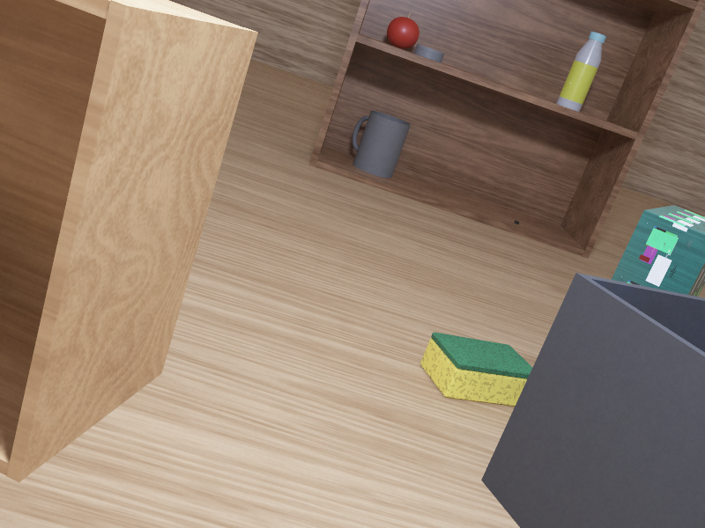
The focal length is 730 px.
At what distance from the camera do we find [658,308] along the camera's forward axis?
20.60 inches

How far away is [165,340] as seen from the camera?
0.509 metres

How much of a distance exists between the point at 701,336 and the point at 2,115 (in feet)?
1.760

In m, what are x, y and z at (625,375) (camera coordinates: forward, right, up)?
(0.439, 0.164, -0.067)

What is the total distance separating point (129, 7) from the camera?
0.311 metres

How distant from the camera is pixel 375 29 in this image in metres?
1.511

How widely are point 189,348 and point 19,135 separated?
0.199 meters

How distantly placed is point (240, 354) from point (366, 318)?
197mm

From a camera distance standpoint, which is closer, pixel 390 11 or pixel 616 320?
pixel 616 320

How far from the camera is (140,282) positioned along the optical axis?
43.1 centimetres

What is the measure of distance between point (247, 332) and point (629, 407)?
329 millimetres

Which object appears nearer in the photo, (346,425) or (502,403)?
(346,425)

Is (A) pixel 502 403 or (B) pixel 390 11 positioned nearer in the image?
(A) pixel 502 403

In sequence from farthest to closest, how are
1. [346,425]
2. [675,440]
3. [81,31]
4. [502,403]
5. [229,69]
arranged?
[502,403] > [346,425] > [81,31] > [229,69] > [675,440]

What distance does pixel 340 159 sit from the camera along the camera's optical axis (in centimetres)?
149.6

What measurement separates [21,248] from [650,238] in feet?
1.676

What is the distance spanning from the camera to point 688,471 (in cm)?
39.4

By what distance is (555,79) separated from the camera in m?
1.535

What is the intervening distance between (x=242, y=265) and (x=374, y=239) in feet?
1.029

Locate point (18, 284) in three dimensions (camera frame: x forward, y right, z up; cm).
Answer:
(54.0, -24.7, -1.5)

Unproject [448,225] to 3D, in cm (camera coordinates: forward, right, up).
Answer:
(131.2, 17.3, 6.9)

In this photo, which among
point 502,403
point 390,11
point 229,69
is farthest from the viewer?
point 390,11

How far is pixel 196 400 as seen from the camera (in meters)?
0.510
